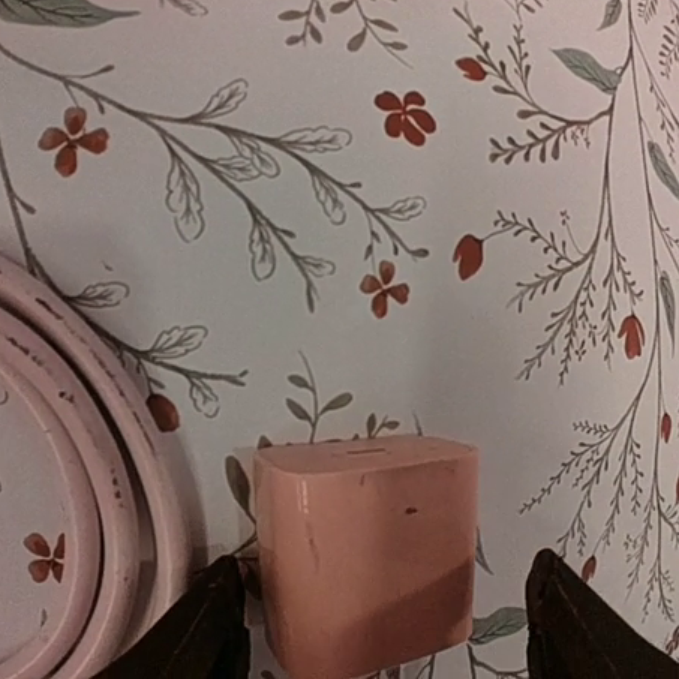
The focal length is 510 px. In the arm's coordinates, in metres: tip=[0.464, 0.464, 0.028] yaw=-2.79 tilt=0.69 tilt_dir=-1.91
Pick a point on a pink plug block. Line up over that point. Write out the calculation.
Pink plug block: at (364, 546)
Where the gripper would land: (384, 579)
Offset right in the image ≈ -0.009 m
Offset up in the image ≈ 0.012 m
Image right, in the arm's axes = (cos(yaw), sin(yaw)) = (cos(-2.79), sin(-2.79)) = (-0.939, -0.344)
Image up, in the arm's axes = (-sin(yaw), cos(yaw)) = (0.344, -0.939)
Move = offset right · image right + offset up · image up = -0.009 · (-0.939, -0.344) + 0.012 · (0.344, -0.939) = (0.013, -0.008) m
New position = tip + move = (0.464, 0.464) + (0.013, -0.008) = (0.477, 0.456) m
Length of the move = √(0.013² + (-0.008)²) = 0.015 m
Lined up already (within 0.02 m)? 0.015 < 0.02, so yes
